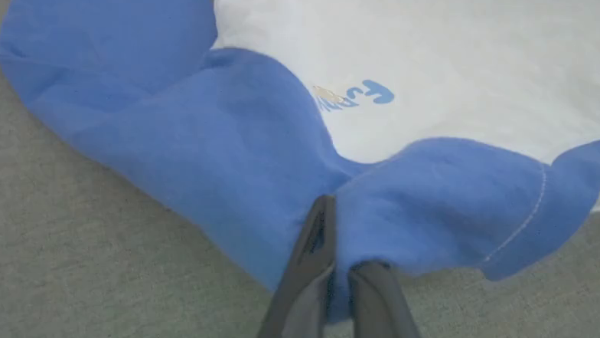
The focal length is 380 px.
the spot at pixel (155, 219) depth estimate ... 0.171 m
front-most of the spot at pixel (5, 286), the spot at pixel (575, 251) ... the spot at pixel (5, 286)
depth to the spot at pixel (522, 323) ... 0.172 m
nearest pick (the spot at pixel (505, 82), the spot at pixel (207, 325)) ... the spot at pixel (207, 325)
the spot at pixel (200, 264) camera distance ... 0.165 m
